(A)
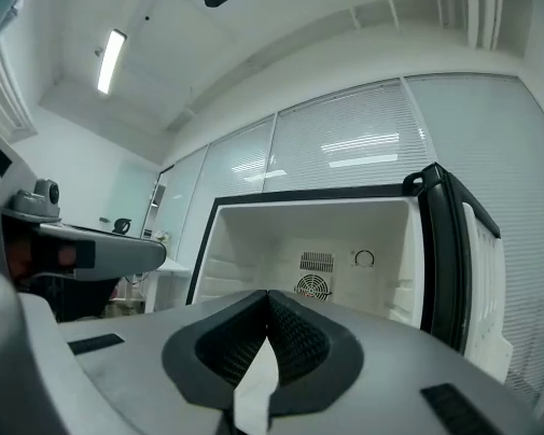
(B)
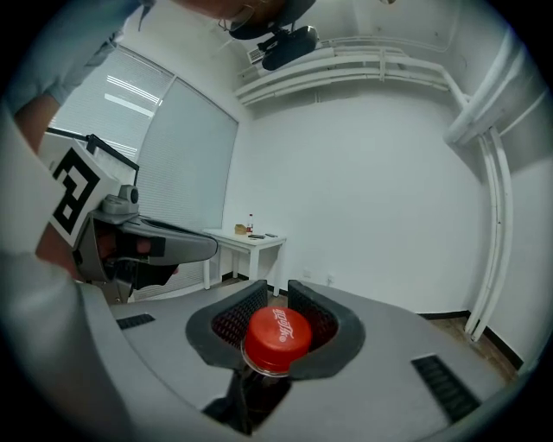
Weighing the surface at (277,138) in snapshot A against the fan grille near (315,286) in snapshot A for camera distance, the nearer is the fan grille near (315,286) in snapshot A.
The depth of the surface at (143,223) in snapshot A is 288 cm.
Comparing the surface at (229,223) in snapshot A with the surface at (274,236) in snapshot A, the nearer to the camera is the surface at (229,223) in snapshot A.
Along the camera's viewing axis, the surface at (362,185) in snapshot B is 116 cm out.
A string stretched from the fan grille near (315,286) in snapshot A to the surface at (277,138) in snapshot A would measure 123 cm.
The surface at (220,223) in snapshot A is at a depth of 36 cm.
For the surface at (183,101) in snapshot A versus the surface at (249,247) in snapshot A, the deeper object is the surface at (183,101) in snapshot A.
